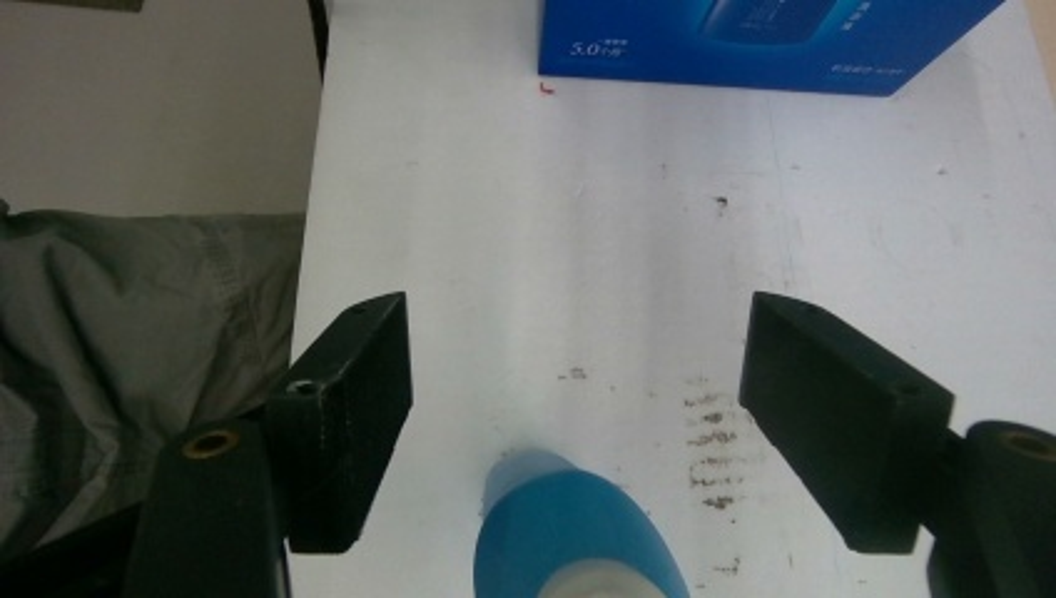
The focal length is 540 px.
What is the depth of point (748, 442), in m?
0.302
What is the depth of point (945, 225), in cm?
34.6
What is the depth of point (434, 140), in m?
0.342
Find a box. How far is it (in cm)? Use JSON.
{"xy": [838, 46], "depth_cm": 32.3}
